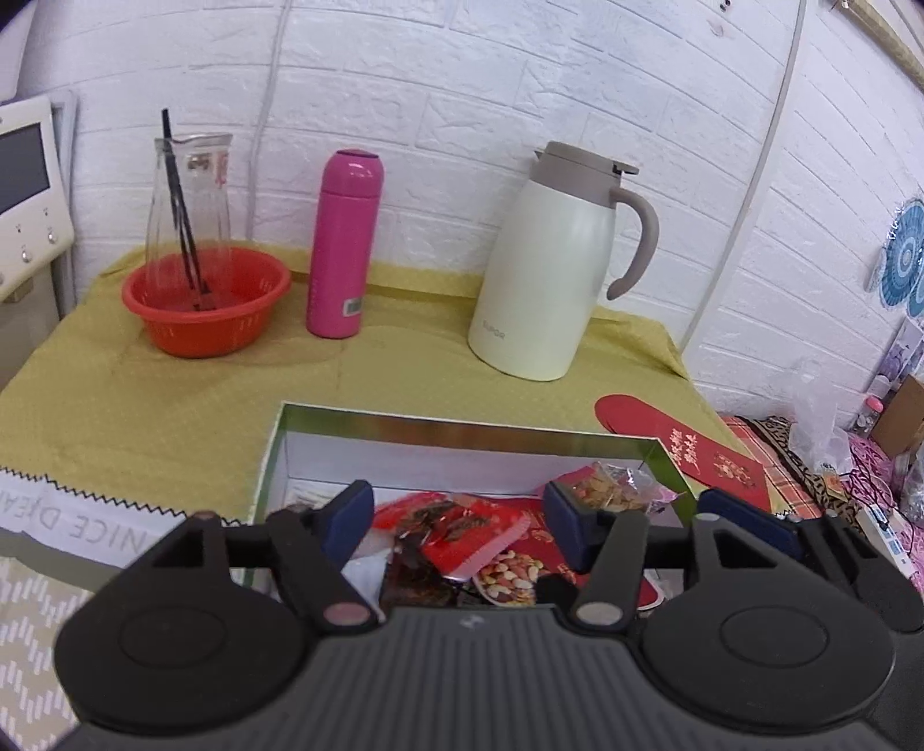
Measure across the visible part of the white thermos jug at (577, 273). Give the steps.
Real size ≈ 14.9 cm
Edge pixels: (496, 236), (623, 294)
Size in the image = √((623 - 496)² + (294 - 236)²) = 140 px
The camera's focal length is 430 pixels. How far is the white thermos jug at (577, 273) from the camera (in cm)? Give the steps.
Depth = focal length × real size / size in the image = 430 × 14.9 / 140 = 45.8 cm
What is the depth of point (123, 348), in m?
0.33
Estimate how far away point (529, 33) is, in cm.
36.9
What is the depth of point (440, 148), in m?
0.44
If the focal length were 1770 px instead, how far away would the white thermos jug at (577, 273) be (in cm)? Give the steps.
Depth = focal length × real size / size in the image = 1770 × 14.9 / 140 = 188.4 cm
